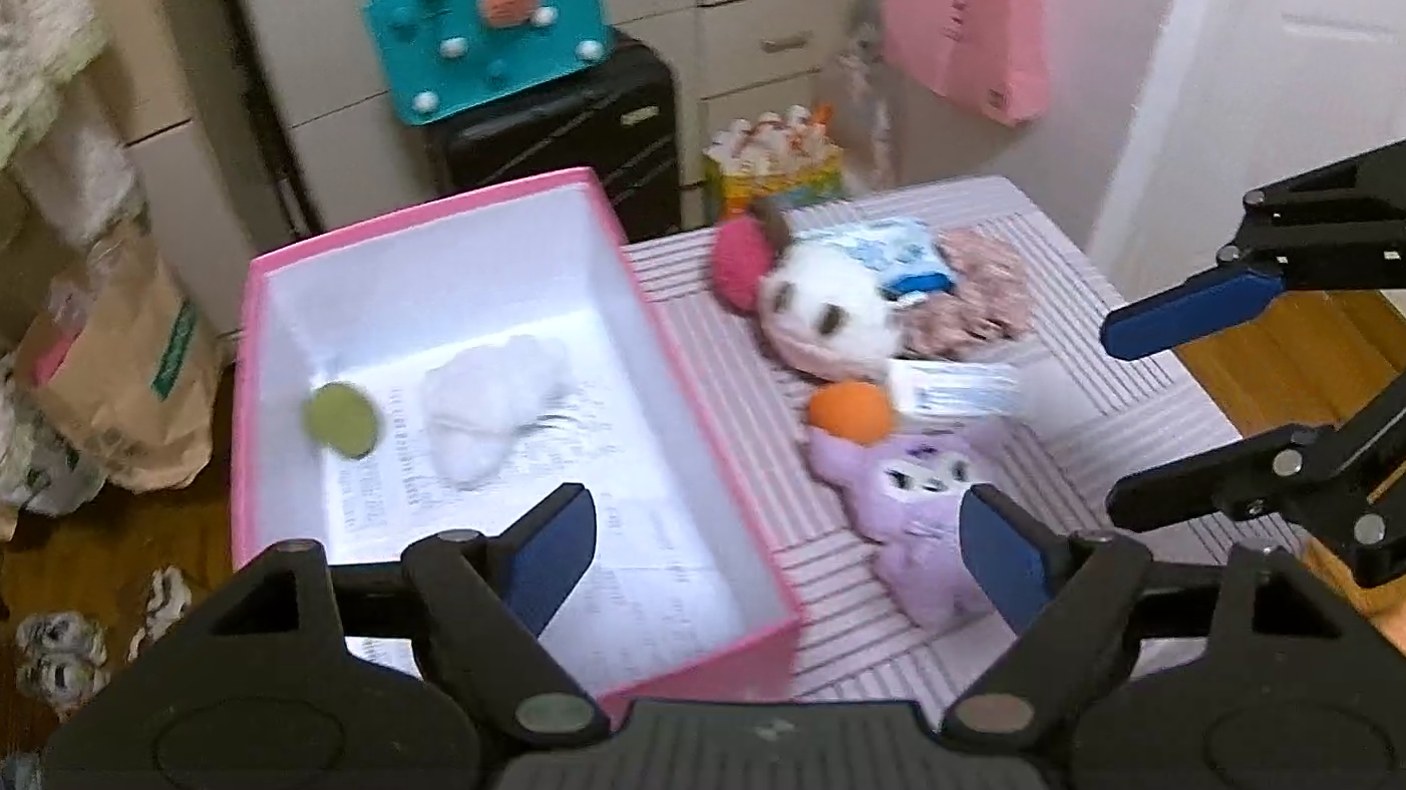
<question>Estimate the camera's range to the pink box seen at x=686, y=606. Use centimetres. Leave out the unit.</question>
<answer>34.4</answer>
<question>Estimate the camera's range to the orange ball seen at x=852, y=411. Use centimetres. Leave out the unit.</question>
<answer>40.0</answer>
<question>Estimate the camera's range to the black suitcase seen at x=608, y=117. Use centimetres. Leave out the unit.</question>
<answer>98.4</answer>
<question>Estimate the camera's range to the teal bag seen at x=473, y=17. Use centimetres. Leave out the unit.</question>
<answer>81.4</answer>
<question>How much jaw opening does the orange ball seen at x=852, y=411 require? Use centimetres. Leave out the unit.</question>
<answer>3.3</answer>
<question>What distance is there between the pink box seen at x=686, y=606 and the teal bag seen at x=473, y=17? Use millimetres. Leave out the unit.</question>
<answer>765</answer>
